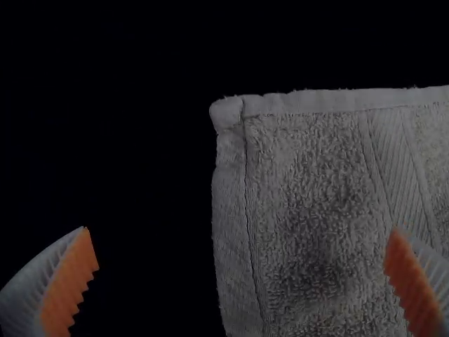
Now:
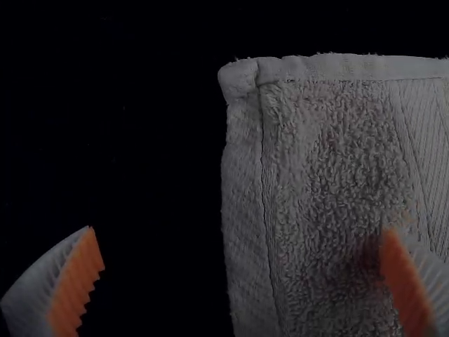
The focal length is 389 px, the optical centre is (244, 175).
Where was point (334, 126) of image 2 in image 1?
[308, 151]
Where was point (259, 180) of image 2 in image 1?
[243, 197]
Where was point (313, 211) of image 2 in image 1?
[289, 222]
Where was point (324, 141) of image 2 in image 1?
[299, 164]
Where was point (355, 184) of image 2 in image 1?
[326, 199]
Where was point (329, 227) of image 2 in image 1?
[303, 234]
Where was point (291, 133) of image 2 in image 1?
[270, 158]
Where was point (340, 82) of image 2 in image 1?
[314, 114]
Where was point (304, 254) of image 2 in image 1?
[282, 257]
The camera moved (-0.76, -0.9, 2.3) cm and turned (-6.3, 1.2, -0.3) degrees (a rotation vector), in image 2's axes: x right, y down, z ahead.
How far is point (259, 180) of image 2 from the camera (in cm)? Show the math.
In image 1: (243, 197)
Lens distortion: small
With the camera's turn undone = (243, 197) rotated by (6.3, -1.2, 0.3) degrees = (235, 154)
Shift in y = 154 - 180 = -26 px
Pixels from centre = 154 - 175 = -21 px
Depth = (focal length * move down - pixels from centre * move ahead) / shift = (389 * (-0.9) - (-21) * 2.3) / (-26) = (-350.1 - (-48.3)) / (-26) = -301.8 / (-26) = 11.6 cm
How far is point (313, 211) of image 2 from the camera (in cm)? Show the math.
In image 1: (289, 222)
Lens distortion: small
With the camera's turn undone = (289, 222) rotated by (6.3, -1.2, 0.3) degrees = (280, 179)
Shift in x = 280 - 313 = -33 px
Pixels from centre = 280 - 244 = 36 px
Depth = (focal length * move right - pixels from centre * move ahead) / shift = (389 * (-0.76) - 36 * 2.3) / (-33) = (-295.64 - 82.8) / (-33) = -378.44 / (-33) = 11.5 cm
